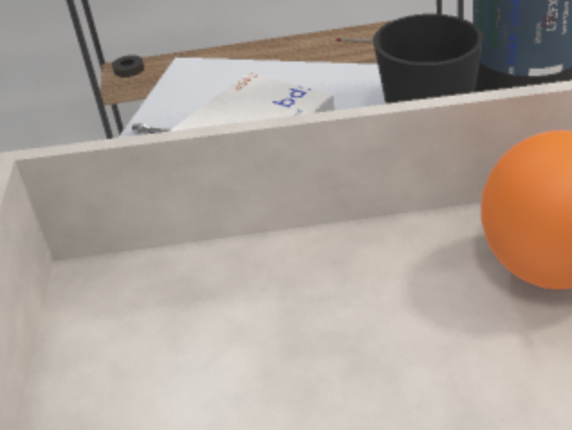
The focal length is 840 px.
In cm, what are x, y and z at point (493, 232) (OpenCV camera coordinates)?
(10.4, 0.9, 41.4)

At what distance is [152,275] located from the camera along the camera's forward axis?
19.09 inches

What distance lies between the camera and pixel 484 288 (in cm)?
44.4

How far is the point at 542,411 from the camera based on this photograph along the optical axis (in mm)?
379

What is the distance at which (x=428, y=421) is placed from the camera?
15.06 inches

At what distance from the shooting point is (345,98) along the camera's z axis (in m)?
0.618

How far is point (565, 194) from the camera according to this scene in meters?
0.385

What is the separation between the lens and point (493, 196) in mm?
411

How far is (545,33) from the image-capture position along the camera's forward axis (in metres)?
0.519

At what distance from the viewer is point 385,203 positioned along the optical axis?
49.6cm
